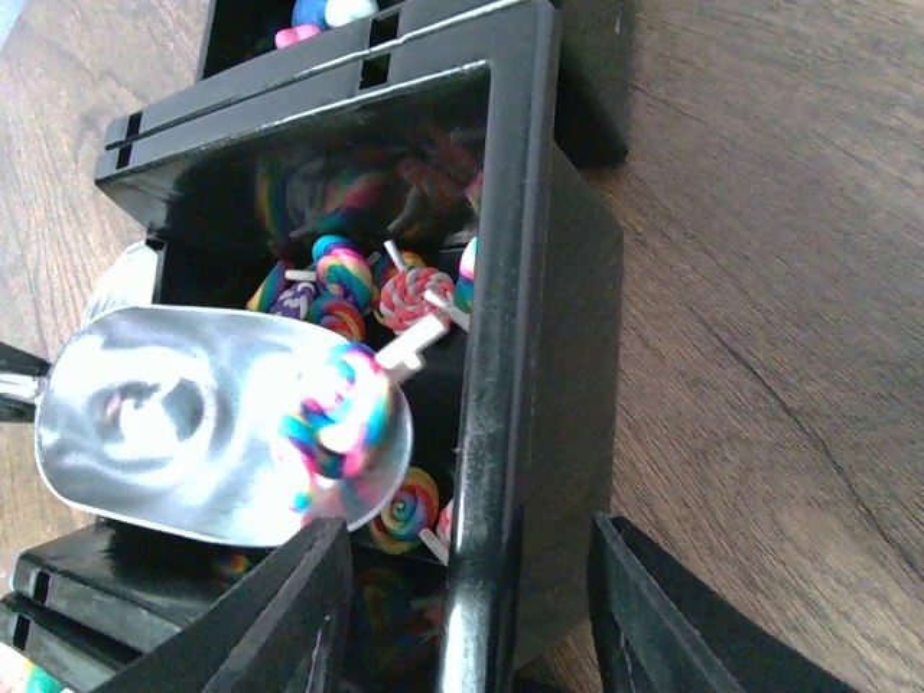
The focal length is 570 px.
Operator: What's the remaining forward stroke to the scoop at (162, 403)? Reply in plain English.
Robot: 60 mm forward.
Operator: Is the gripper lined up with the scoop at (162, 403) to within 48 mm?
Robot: No.
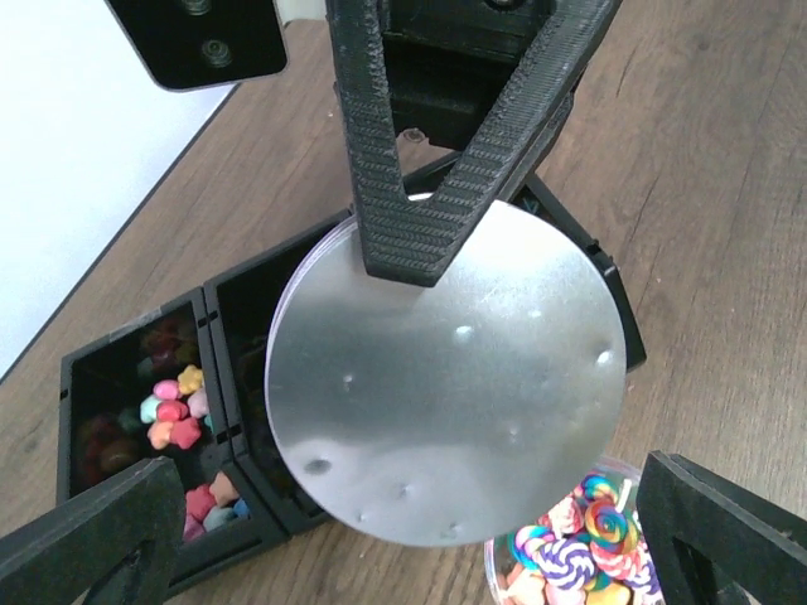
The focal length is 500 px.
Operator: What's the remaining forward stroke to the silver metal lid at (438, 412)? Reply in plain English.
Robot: 17 mm forward.
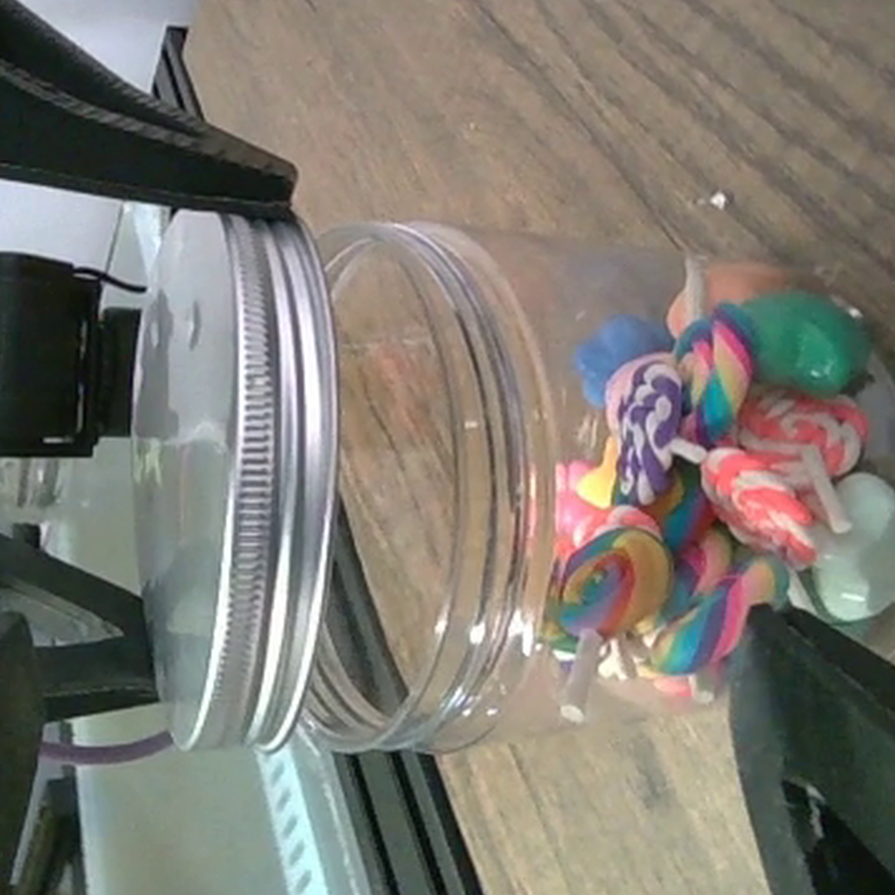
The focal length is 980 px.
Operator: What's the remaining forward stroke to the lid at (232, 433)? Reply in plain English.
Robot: 29 mm forward.
